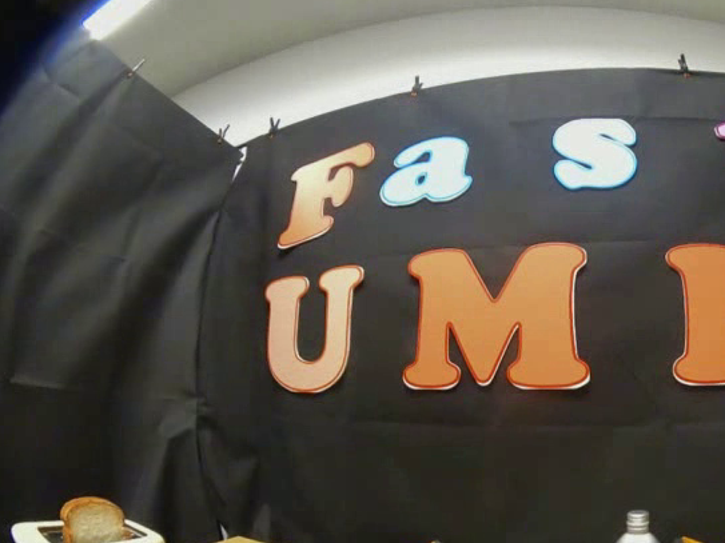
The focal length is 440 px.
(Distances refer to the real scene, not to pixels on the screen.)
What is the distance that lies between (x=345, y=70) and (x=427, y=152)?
0.80 metres

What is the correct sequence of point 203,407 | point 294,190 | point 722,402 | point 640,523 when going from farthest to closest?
point 294,190
point 203,407
point 722,402
point 640,523

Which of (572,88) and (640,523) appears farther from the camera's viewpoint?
(572,88)

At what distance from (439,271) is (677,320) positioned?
49.6 cm

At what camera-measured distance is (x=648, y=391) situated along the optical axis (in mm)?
615

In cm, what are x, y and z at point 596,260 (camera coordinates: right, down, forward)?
(44.3, -3.6, 76.4)

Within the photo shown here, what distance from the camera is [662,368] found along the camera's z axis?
2.029 ft

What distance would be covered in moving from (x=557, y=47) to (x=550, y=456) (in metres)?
1.40

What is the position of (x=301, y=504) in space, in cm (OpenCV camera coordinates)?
(-20.3, 60.4, 92.6)

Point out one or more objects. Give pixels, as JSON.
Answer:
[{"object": "bread slice", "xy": [92, 520]}]

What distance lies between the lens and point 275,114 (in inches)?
65.56

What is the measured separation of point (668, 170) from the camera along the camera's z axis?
2.566 ft

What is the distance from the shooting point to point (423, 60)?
1.42m

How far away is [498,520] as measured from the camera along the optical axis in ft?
2.15

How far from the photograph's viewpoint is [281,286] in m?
1.17

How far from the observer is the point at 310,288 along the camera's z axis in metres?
1.11

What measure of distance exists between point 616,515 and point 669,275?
1.781 feet

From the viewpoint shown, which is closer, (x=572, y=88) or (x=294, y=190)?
(x=572, y=88)
